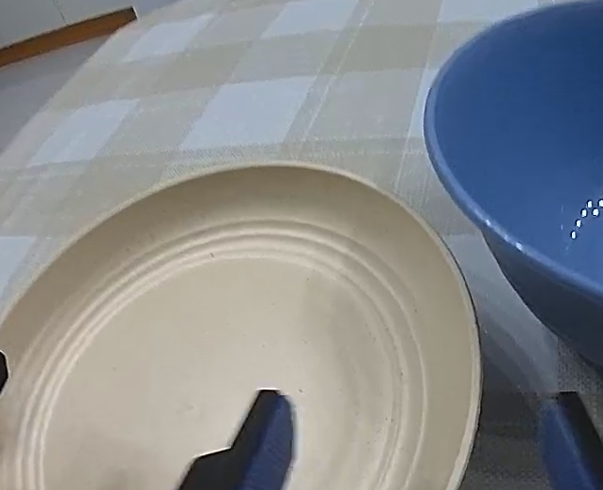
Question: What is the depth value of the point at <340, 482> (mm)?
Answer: ~173 millimetres

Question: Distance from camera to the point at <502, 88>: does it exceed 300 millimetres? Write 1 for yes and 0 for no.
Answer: 0

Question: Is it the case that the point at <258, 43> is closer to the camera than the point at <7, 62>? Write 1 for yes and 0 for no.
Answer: 1

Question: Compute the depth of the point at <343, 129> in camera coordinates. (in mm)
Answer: ~332 millimetres

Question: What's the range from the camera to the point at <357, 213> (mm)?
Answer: ~214 millimetres

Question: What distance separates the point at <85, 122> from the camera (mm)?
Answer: ~433 millimetres

